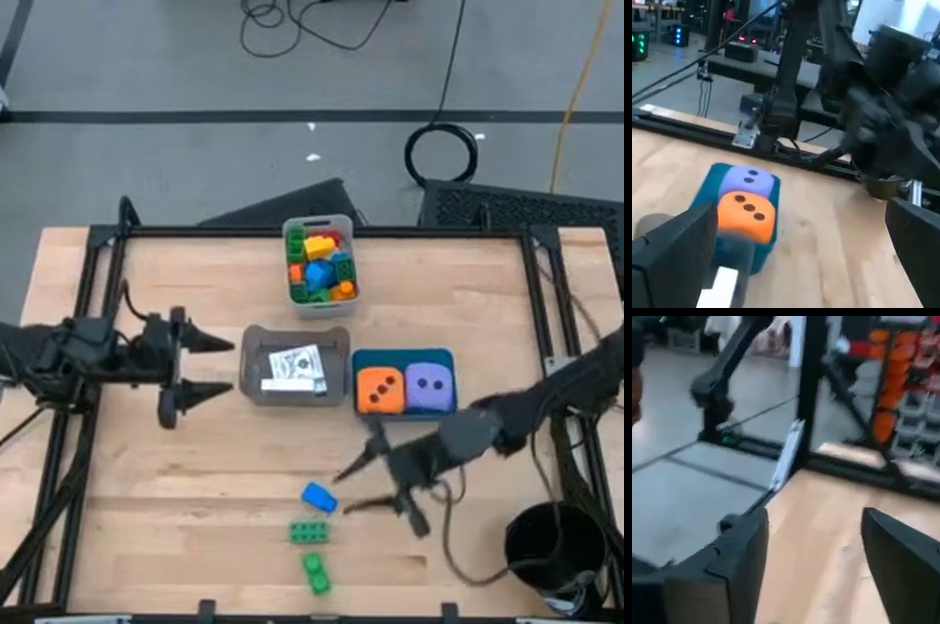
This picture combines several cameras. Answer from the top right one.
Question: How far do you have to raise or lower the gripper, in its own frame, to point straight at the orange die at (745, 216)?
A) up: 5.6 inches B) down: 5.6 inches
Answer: B) down: 5.6 inches

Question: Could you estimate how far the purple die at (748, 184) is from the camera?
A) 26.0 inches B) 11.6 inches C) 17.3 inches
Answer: C) 17.3 inches

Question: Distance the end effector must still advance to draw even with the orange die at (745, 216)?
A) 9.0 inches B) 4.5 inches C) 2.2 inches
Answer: A) 9.0 inches

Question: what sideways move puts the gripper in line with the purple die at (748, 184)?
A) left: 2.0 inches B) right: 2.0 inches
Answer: A) left: 2.0 inches

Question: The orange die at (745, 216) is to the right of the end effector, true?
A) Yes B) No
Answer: B) No

